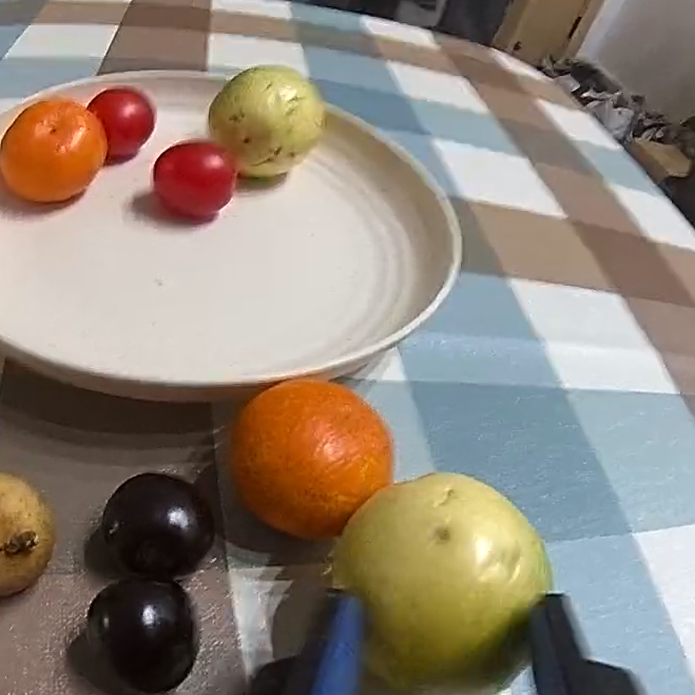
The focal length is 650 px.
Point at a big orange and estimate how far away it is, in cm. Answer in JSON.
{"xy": [311, 457], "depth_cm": 16.1}
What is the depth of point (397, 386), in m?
0.237
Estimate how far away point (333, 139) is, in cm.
29.9
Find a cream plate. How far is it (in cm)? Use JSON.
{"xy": [188, 298], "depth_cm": 22.1}
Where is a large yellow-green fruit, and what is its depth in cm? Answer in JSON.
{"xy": [443, 580], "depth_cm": 12.6}
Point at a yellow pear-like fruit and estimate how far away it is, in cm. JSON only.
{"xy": [264, 121], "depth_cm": 24.6}
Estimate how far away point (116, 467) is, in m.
0.176
